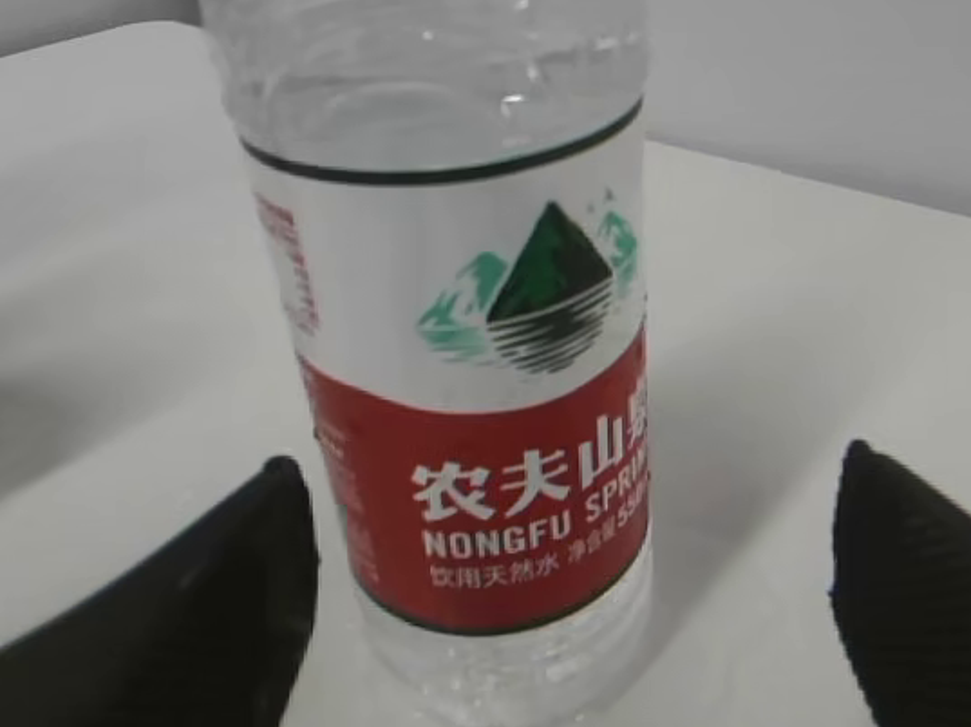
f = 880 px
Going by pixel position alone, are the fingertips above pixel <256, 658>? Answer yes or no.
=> Yes
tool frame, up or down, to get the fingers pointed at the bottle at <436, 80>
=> Up
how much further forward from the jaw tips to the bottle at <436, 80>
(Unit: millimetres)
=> 16 mm
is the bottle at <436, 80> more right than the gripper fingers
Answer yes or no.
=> No
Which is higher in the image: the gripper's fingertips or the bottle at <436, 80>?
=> The bottle at <436, 80>
